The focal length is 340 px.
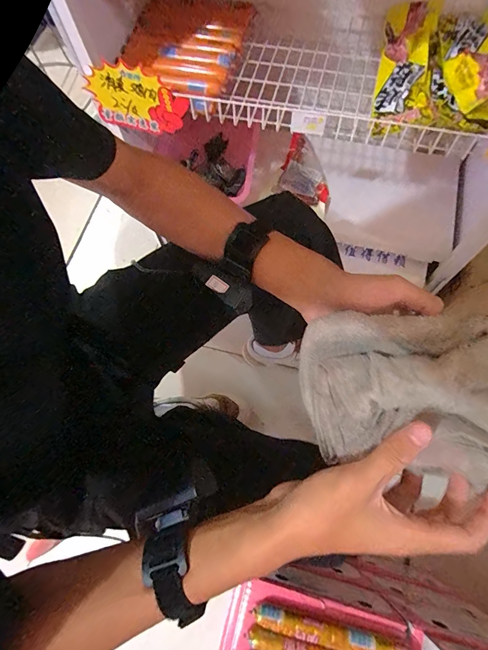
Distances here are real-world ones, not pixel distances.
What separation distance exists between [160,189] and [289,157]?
493 millimetres

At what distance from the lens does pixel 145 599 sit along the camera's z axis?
243 mm

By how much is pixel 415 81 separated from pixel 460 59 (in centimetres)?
6.1

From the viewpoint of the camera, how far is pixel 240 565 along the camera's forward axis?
240 millimetres

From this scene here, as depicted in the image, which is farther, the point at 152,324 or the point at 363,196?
the point at 363,196

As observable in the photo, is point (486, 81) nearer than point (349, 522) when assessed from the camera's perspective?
No

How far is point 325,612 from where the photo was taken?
0.420 metres

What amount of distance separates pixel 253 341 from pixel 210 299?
11.78 inches

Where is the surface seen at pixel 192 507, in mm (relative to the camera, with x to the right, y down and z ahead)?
(-45, 158, 296)

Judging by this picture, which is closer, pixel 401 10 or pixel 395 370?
pixel 395 370

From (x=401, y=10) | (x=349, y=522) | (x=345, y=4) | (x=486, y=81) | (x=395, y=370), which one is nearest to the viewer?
(x=349, y=522)

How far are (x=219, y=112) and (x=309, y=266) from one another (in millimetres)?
328

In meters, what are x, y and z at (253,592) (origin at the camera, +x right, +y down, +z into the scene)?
(0.012, 0.339, 0.434)

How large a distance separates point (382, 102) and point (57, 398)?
623 mm

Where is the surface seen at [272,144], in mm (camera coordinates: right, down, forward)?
(63, -398, 756)

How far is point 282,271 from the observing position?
343 millimetres

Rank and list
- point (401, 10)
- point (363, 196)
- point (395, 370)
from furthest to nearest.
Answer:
point (363, 196)
point (401, 10)
point (395, 370)

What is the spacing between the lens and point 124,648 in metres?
0.749

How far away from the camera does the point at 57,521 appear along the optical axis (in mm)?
390

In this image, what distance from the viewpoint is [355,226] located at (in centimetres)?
71.8

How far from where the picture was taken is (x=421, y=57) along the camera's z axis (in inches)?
19.79

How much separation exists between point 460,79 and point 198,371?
757 millimetres

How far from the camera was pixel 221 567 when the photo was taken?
24.2 centimetres
